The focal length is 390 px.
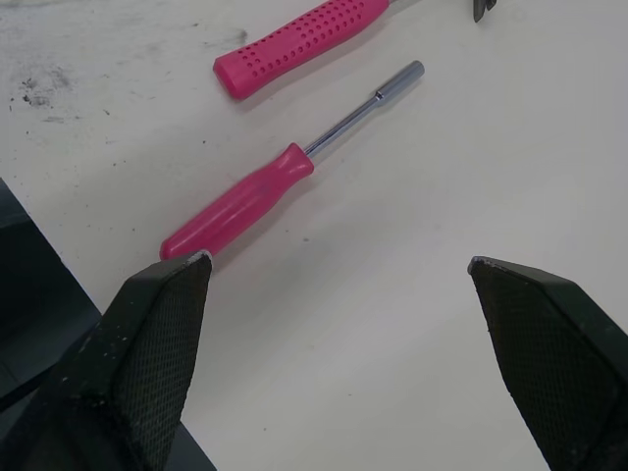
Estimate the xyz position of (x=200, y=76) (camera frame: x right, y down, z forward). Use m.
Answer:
(-0.058, -0.083, 0.200)

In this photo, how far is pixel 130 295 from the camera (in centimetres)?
6.8

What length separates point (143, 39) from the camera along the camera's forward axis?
19.6cm

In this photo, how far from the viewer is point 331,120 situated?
211 mm

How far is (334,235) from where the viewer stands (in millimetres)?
207

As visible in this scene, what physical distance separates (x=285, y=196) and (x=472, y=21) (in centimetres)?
15.3

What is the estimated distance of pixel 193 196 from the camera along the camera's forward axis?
197mm

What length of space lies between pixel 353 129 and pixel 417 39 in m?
0.065

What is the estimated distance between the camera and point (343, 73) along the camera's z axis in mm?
212

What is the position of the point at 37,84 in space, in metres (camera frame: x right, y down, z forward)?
(-0.132, -0.073, 0.186)

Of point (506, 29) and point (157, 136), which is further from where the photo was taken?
point (506, 29)

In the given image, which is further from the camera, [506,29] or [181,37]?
[506,29]

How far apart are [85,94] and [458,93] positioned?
0.199 m

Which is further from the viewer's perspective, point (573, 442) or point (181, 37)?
point (181, 37)

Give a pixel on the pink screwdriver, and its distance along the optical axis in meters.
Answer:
(245,202), 0.186 meters

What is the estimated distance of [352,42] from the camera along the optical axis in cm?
21.2

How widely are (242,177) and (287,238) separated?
40 millimetres

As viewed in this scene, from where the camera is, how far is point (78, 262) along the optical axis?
18.7 cm
